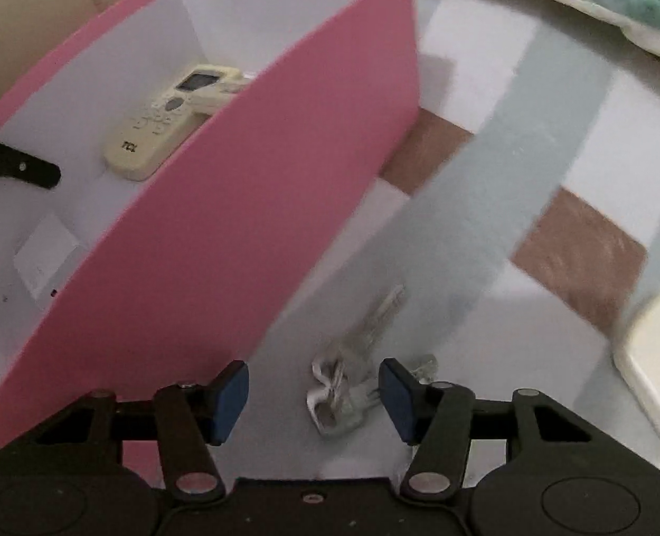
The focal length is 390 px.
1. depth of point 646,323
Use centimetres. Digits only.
13.9
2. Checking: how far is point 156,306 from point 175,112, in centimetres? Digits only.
20.3
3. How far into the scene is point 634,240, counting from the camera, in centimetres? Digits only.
17.5
